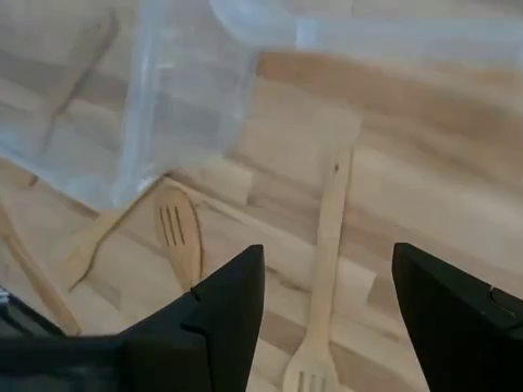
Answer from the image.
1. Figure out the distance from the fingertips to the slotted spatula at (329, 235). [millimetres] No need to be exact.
211 mm.
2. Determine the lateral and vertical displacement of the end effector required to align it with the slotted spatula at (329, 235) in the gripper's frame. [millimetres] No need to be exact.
Right 14 mm / down 90 mm.
